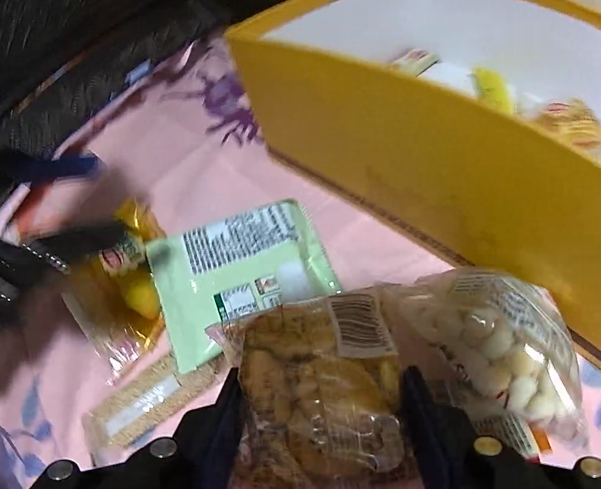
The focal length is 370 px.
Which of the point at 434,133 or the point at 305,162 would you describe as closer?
the point at 434,133

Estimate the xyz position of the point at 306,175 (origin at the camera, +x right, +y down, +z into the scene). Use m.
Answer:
(0.004, -0.053, 0.284)

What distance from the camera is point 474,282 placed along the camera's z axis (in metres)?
0.144

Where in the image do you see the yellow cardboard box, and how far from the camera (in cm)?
(542, 207), 12.8 cm

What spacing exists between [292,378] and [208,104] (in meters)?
0.365

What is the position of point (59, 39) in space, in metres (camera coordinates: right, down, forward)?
(-0.285, -0.248, 0.319)

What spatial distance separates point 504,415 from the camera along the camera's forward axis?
107mm

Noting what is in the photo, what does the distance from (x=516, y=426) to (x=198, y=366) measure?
0.160 metres

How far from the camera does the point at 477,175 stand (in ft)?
0.483

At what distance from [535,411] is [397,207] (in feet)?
0.463

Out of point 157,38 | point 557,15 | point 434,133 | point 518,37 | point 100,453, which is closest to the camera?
point 434,133

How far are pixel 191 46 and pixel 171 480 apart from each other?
59.0cm

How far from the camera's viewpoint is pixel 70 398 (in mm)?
220

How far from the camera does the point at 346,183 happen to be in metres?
0.244

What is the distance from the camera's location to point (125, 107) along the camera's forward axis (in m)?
0.447

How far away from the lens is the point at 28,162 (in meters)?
0.184

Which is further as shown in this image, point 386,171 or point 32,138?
point 32,138

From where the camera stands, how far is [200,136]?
14.13 inches
